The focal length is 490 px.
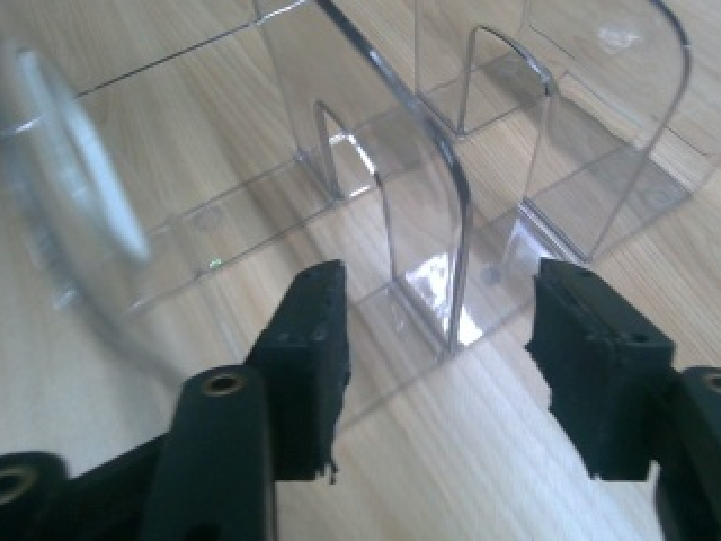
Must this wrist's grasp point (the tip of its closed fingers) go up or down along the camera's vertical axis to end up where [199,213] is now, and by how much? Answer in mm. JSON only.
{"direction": "up", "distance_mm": 39}

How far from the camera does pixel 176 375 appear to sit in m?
0.23

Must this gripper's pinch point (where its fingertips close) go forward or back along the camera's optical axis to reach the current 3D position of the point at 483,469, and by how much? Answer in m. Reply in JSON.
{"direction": "forward", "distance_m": 0.079}

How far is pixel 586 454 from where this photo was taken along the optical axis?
77 mm

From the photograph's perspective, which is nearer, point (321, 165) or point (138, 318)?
point (138, 318)

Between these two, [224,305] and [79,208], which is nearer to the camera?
[224,305]

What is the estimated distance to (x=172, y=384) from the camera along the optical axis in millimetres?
223

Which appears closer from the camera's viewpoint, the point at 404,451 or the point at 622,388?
the point at 622,388

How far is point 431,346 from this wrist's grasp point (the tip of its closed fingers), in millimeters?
110

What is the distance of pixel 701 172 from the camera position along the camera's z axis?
0.25 meters

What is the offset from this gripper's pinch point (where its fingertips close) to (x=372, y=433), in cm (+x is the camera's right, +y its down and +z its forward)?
(-1.3, 5.9, 9.1)

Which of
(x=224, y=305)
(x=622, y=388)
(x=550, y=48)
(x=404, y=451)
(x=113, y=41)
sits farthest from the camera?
(x=113, y=41)

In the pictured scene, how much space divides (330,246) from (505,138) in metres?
0.12

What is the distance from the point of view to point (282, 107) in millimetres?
301

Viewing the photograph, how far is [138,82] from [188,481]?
0.33m

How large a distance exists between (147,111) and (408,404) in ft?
0.79

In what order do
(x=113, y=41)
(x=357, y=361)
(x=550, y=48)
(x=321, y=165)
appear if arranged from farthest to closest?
(x=113, y=41) → (x=550, y=48) → (x=321, y=165) → (x=357, y=361)

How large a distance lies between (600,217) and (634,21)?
166 millimetres

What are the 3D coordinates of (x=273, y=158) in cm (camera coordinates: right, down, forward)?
(-4.8, -6.3, 28.2)

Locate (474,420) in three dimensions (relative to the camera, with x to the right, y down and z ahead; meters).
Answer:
(0.048, 0.062, 0.200)

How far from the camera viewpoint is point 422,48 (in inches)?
12.41

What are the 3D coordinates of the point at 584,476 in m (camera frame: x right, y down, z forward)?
(0.088, 0.081, 0.184)

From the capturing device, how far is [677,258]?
0.22 meters

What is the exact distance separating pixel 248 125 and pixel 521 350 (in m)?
0.20

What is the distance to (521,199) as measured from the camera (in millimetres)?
250

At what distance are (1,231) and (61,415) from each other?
0.12 m

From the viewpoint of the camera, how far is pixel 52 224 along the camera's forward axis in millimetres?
275
